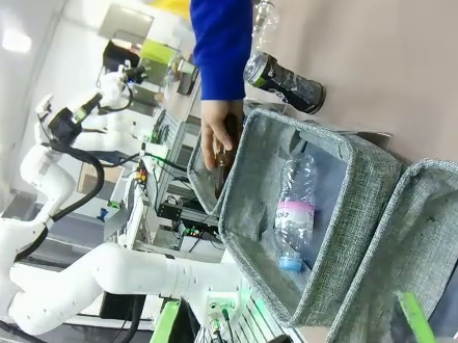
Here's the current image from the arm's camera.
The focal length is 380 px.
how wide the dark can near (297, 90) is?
4.6 cm
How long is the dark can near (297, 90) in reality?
14.1 cm
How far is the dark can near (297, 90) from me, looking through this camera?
58.9 cm
